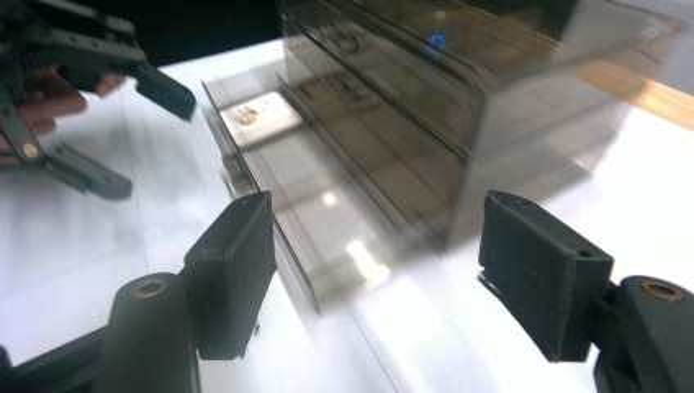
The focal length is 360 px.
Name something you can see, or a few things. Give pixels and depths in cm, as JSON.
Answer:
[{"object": "cabinet", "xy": [459, 90], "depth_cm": 14.5}]

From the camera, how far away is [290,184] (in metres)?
0.25

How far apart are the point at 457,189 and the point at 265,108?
0.21 metres

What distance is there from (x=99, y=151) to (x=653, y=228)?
39.4 centimetres

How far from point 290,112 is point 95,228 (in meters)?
0.17

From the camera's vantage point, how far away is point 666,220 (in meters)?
0.21

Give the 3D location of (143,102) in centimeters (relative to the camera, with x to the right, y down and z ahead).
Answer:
(-19.2, -9.0, 33.5)

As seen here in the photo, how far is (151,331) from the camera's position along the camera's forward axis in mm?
56

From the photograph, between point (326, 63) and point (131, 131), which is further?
point (131, 131)

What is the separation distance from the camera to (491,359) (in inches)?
6.43

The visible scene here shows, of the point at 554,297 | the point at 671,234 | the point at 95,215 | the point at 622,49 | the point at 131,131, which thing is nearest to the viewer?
the point at 554,297

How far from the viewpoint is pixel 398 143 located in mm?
201

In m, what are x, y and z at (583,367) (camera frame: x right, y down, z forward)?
(0.107, 0.077, 0.159)

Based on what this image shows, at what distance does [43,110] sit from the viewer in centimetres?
23.4

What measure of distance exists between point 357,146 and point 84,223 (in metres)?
0.19

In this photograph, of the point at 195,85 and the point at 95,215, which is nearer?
the point at 95,215

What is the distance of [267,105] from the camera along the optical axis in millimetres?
321

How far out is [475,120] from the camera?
143 millimetres
